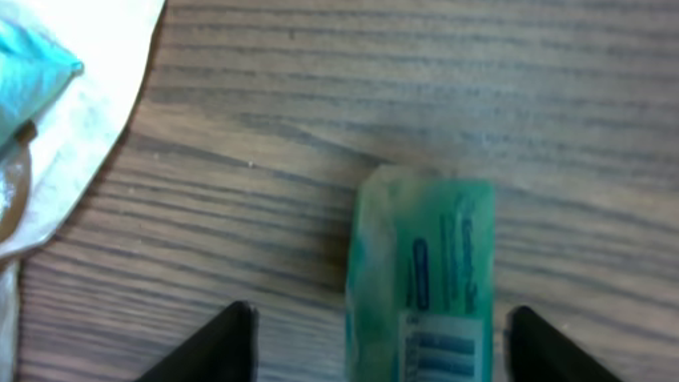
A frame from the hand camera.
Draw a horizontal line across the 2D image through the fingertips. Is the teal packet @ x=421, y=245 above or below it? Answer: above
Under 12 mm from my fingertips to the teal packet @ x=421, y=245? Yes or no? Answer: no
